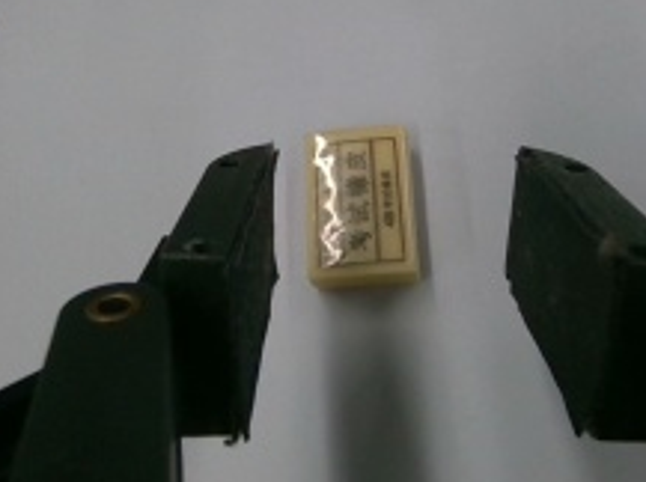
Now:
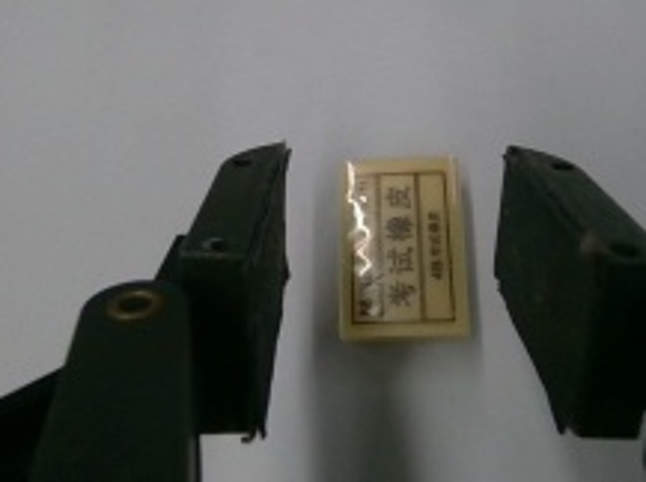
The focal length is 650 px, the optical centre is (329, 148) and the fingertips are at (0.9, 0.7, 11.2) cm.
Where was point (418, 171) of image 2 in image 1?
[372, 138]
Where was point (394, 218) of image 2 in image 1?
[352, 177]
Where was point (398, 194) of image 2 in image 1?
[355, 158]
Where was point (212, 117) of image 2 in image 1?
[198, 111]
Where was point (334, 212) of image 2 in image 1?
[304, 181]
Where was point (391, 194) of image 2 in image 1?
[350, 158]
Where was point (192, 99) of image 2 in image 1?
[180, 98]
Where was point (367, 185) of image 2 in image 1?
[330, 152]
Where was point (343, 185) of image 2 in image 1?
[311, 152]
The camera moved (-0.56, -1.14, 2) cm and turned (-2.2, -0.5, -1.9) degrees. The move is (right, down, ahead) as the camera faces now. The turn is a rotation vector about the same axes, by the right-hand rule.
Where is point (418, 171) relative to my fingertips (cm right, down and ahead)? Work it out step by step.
Match in image 1: (372, 138)
Lens distortion: small
Without the rotation = (372, 138) rotated by (2.2, 0.5, 1.9) degrees = (378, 115)
Shift in y = 115 − 171 = -56 px
Pixels from centre = 115 − 148 = -33 px
Depth = (focal length × move down − pixels from centre × move ahead) ÷ shift = (650 × (-1.14) − (-33) × 2) ÷ (-56) = (-741 − (-66)) ÷ (-56) = -675 ÷ (-56) = 12.1 cm
Right of the camera = (x − centre x) × depth ÷ focal length = (418 − 329) × 12.1 ÷ 650 = 1.7 cm
Down from the camera = (y − centre y) × depth ÷ focal length = (171 − 148) × 12.1 ÷ 650 = 0.4 cm
From the fingertips = (right, down, depth) − fingertips = (1.7, 0.4, 12.1) − (0.9, 0.7, 11.2) = (0.8, -0.3, 0.9) cm
Is that point where the fingertips would close? maybe
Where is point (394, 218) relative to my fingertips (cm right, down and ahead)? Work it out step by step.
Match in image 1: (352, 177)
Lens distortion: small
Without the rotation = (352, 177) rotated by (2.2, 0.5, 1.9) degrees = (357, 153)
Shift in y = 153 − 218 = -65 px
Pixels from centre = 153 − 148 = 5 px
Depth = (focal length × move down − pixels from centre × move ahead) ÷ shift = (650 × (-1.14) − 5 × 2) ÷ (-65) = (-741 − 10) ÷ (-65) = -751 ÷ (-65) = 11.6 cm
Right of the camera = (x − centre x) × depth ÷ focal length = (394 − 329) × 11.6 ÷ 650 = 1.2 cm
Down from the camera = (y − centre y) × depth ÷ focal length = (218 − 148) × 11.6 ÷ 650 = 1.2 cm
From the fingertips = (right, down, depth) − fingertips = (1.2, 1.2, 11.6) − (0.9, 0.7, 11.2) = (0.3, 0.5, 0.4) cm
Is that point where the fingertips would close? yes
